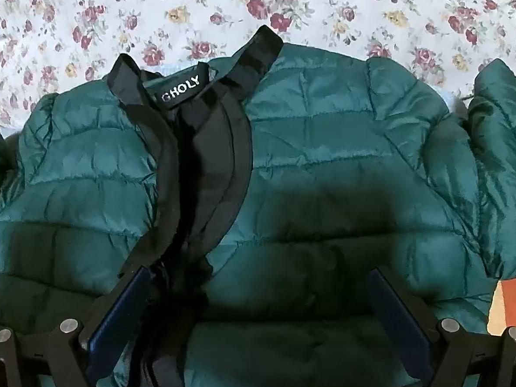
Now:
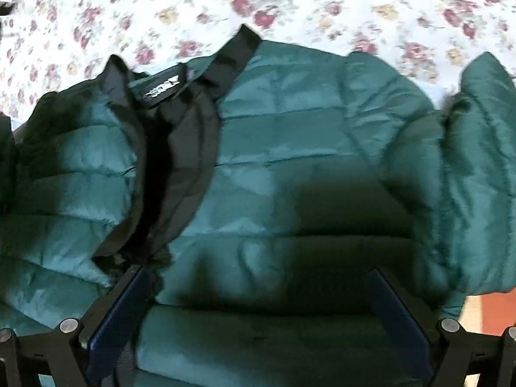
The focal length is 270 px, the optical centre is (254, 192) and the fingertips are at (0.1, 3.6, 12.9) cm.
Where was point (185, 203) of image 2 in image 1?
[221, 209]
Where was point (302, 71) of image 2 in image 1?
[328, 74]
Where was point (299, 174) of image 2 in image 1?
[342, 175]
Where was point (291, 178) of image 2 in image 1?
[335, 180]
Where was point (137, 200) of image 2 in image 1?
[163, 208]
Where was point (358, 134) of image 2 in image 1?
[393, 136]
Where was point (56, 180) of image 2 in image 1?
[61, 188]
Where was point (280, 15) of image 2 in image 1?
[296, 19]
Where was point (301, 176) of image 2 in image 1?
[345, 177]
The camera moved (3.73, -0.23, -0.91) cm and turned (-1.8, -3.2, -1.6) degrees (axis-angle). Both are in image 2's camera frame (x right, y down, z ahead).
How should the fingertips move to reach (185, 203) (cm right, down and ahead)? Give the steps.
Same point in image 1: (221, 209)
Lens distortion: small
Corrected for the turn = (221, 209) rotated by (1.8, 3.2, 1.6) degrees = (236, 200)
Shift in x = 236 − 185 = 51 px
Pixels from centre = 236 − 254 = -18 px
Depth = (focal length × move right − pixels from centre × move ahead) ÷ shift = (270 × 3.73 − (-18) × (-0.91)) ÷ 51 = (1007.1 − 16.38) ÷ 51 = 990.72 ÷ 51 = 19.4 cm
Right of the camera ≈ -5.2 cm
Down from the camera ≈ 0.8 cm
Offset = (right, down, depth) − fingertips = (-5.2, 0.8, 19.4) − (0.1, 3.6, 12.9) = (-5.3, -2.8, 6.5) cm
Is that point where the fingertips would close? no
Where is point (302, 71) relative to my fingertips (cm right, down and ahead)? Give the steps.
Same point in image 1: (328, 74)
Lens distortion: too large to triangulate
Estimated depth ≈ 21.3 cm
Right of the camera ≈ 4.1 cm
Down from the camera ≈ -10.4 cm
Offset = (right, down, depth) − fingertips = (4.1, -10.4, 21.3) − (0.1, 3.6, 12.9) = (4.0, -14.0, 8.4) cm
Is that point where the fingertips would close? no
